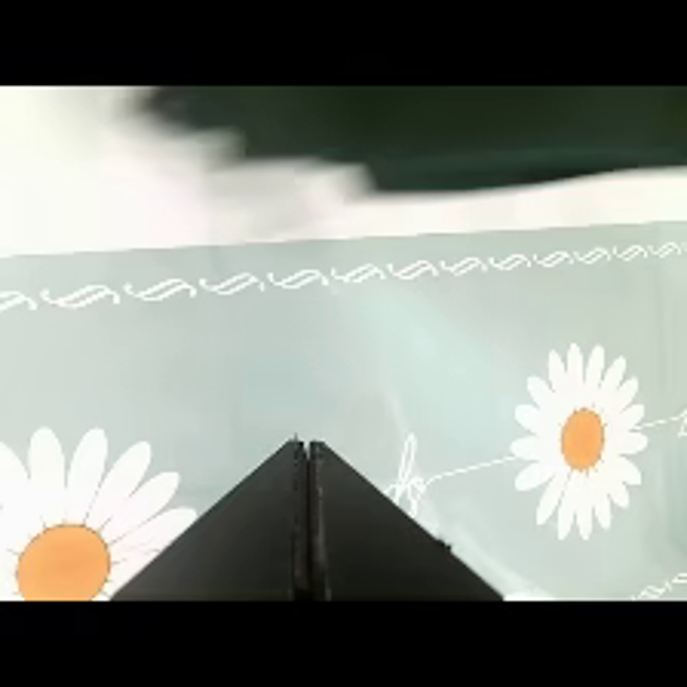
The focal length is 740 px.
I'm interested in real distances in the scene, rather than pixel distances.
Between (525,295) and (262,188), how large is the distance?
17.6cm

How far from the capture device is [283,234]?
355 millimetres

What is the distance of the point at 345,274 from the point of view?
37.2 cm

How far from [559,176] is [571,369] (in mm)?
117

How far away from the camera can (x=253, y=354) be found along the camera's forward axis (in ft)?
1.14

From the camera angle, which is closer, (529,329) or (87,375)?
(87,375)

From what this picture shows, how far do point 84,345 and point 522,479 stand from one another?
26.3 centimetres

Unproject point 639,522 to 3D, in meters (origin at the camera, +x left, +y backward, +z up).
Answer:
(-0.210, -0.485, -0.110)

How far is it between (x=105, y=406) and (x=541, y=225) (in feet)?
0.90

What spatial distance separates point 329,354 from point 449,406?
8.1cm

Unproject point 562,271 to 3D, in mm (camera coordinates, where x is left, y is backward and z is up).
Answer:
(-147, -446, 51)

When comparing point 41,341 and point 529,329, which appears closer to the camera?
point 41,341

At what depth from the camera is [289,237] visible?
1.169ft

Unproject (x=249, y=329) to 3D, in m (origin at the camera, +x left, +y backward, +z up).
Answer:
(0.033, -0.348, 0.012)

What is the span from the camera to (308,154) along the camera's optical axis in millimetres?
359

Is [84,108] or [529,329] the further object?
[529,329]

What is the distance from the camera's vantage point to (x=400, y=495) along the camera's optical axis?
390 mm

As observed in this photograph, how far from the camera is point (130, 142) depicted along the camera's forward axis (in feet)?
1.04

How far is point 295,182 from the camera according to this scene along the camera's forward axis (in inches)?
14.04

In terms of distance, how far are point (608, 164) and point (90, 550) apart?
37.7 centimetres

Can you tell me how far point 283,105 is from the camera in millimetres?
352
